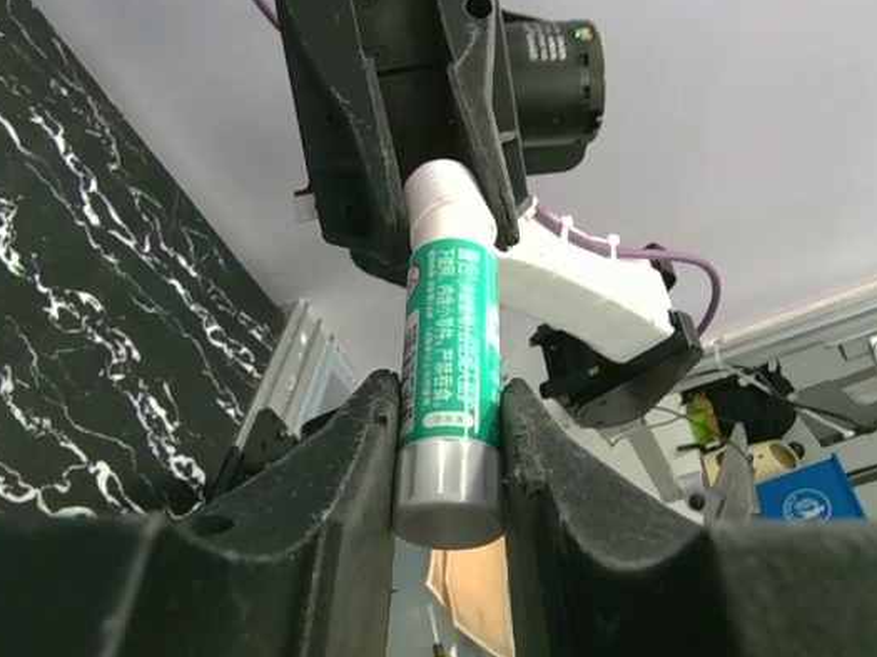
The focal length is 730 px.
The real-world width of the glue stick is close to 1.8 cm.
